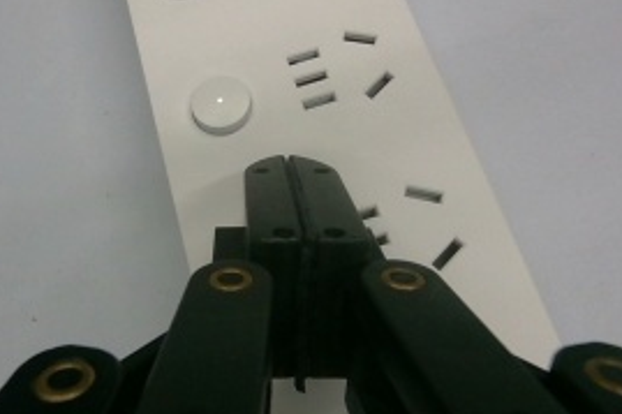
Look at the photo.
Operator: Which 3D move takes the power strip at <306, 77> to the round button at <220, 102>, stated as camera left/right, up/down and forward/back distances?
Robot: 0.9 inches to the left / 0.3 inches down / 0.1 inches back
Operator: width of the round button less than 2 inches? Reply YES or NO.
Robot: YES
